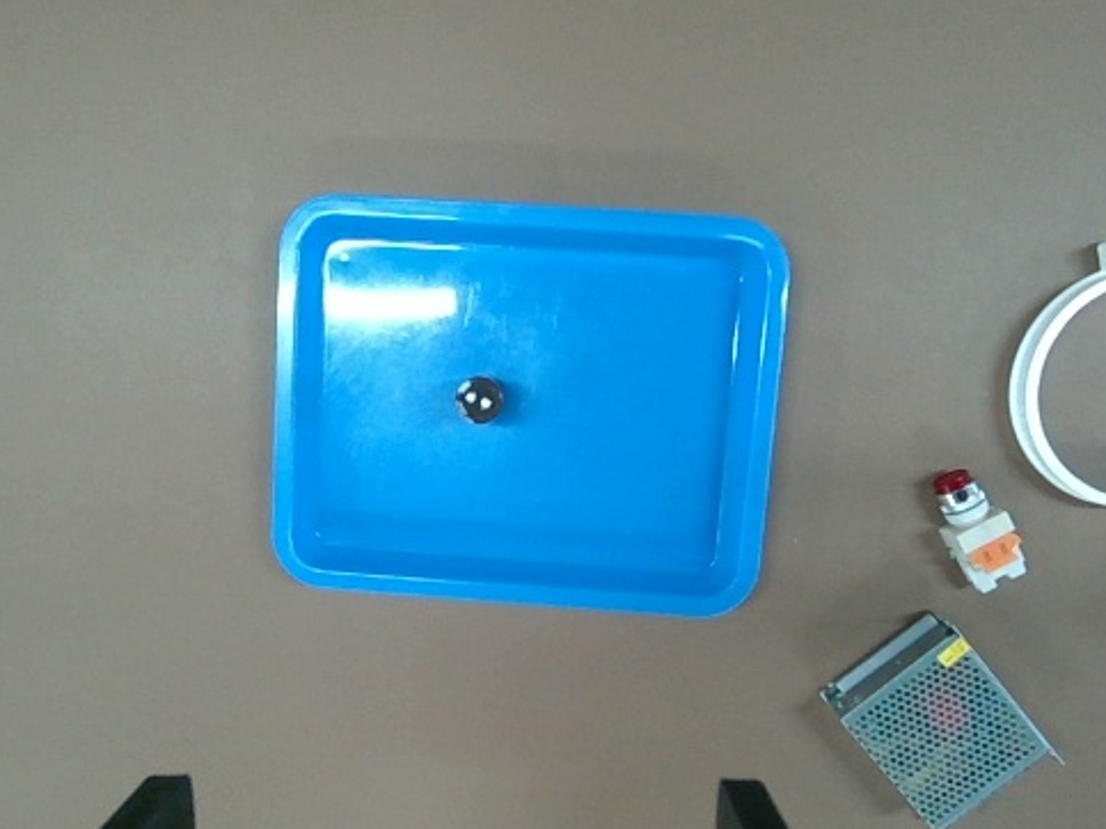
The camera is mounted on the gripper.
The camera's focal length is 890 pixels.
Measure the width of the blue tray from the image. About 336 mm across.
